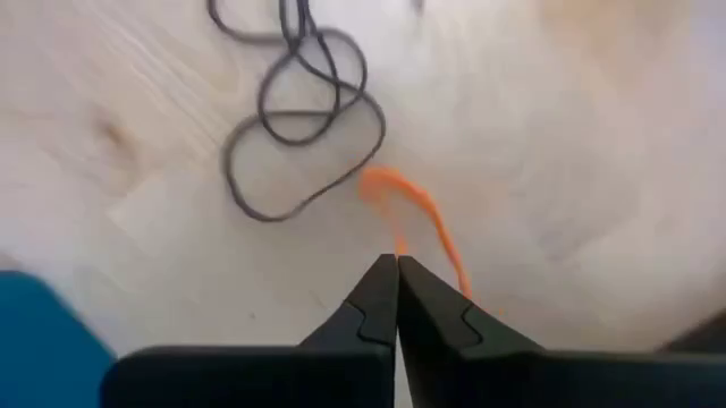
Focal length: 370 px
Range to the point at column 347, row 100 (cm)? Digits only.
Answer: 14.4
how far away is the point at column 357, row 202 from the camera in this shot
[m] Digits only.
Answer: 0.153
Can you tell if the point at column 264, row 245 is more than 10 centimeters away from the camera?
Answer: Yes
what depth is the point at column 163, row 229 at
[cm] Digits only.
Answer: 15.4
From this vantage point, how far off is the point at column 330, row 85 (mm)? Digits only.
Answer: 143
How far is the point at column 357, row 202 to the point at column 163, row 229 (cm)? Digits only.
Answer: 8.3
